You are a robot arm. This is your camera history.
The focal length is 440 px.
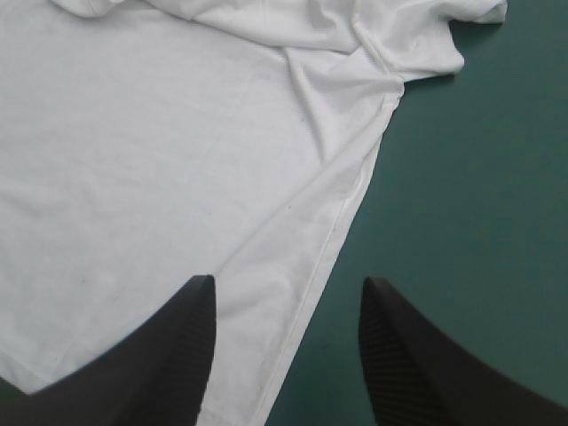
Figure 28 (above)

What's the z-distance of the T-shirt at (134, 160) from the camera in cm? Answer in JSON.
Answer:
{"value_cm": 43.1}
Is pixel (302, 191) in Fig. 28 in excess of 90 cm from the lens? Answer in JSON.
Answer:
{"value": false}
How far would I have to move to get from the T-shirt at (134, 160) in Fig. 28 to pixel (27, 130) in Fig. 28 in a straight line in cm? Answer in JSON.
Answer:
{"value_cm": 11.8}
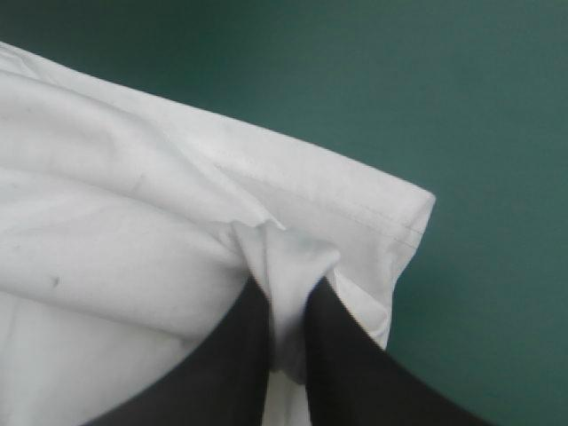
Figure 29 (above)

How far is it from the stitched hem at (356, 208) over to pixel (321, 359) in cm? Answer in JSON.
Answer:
{"value_cm": 9.5}
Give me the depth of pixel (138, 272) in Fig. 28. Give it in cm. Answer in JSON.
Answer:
{"value_cm": 39.0}
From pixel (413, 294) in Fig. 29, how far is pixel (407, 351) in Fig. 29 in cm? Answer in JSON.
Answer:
{"value_cm": 2.3}
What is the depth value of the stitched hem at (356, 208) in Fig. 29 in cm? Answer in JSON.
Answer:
{"value_cm": 17.3}
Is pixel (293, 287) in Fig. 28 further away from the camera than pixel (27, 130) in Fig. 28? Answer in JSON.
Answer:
{"value": false}
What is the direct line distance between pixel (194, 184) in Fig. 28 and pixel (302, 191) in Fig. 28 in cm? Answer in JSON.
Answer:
{"value_cm": 10.3}
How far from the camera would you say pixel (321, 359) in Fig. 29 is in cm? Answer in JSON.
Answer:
{"value_cm": 8.5}
